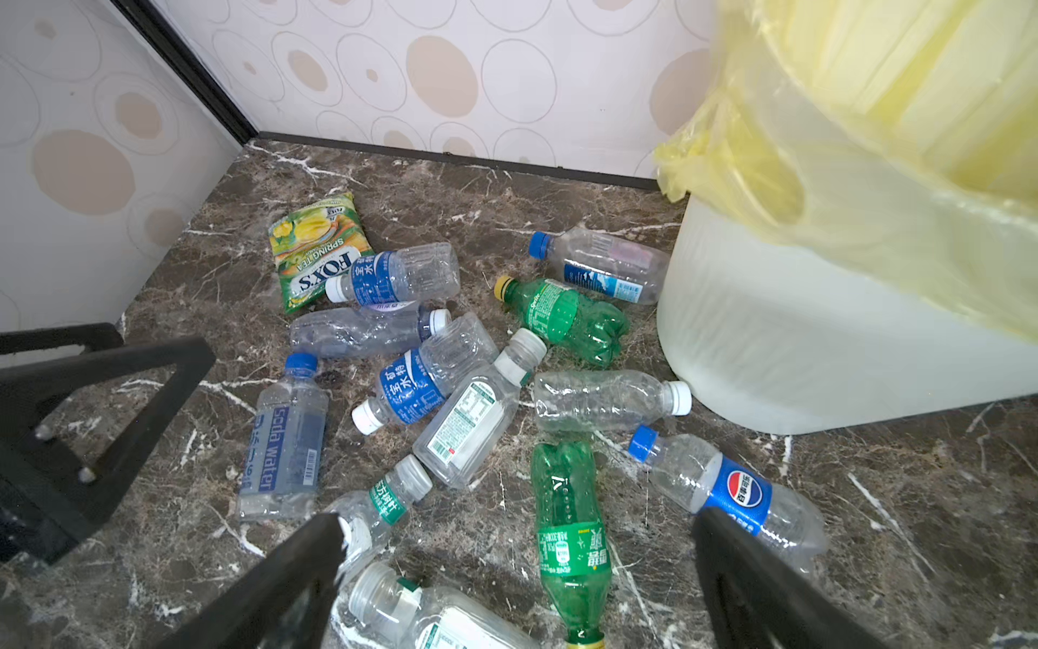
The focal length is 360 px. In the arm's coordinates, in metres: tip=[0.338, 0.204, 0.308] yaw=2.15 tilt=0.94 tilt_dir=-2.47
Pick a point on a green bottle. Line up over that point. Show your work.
Green bottle: pixel (566, 522)
Going straight down, the gripper lands at: (552, 521)
Error right in the picture ≈ 0.011 m
Error up in the picture ≈ -0.001 m
Picture right, in the arm's axes = (cos(yaw), sin(yaw)) = (cos(2.15), sin(2.15)) = (-0.547, 0.837)
Picture up, in the arm's axes = (-sin(yaw), cos(yaw)) = (-0.837, -0.547)
Move = error right · picture right + error up · picture up = 0.011 · (-0.547, 0.837) + (-0.001) · (-0.837, -0.547) = (-0.005, 0.010) m
Goal = tip + move = (0.338, 0.204) + (-0.005, 0.010) = (0.333, 0.214) m
Length of the move = √((-0.005)² + 0.010²) = 0.011 m
Already lined up (within 0.02 m)? 0.011 < 0.02, so yes
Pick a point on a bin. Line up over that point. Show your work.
Bin: pixel (814, 348)
Going straight down, the gripper lands at: (552, 521)
Error right in the picture ≈ 0.162 m
Error up in the picture ≈ 0.083 m
Picture right, in the arm's axes = (cos(yaw), sin(yaw)) = (cos(2.15), sin(2.15)) = (-0.547, 0.837)
Picture up, in the arm's axes = (-sin(yaw), cos(yaw)) = (-0.837, -0.547)
Move = error right · picture right + error up · picture up = 0.162 · (-0.547, 0.837) + 0.083 · (-0.837, -0.547) = (-0.158, 0.090) m
Goal = tip + move = (0.338, 0.204) + (-0.158, 0.090) = (0.180, 0.294) m
Length of the move = √((-0.158)² + 0.090²) = 0.182 m
Already lined up (within 0.02 m)? 0.182 ≥ 0.02, so no
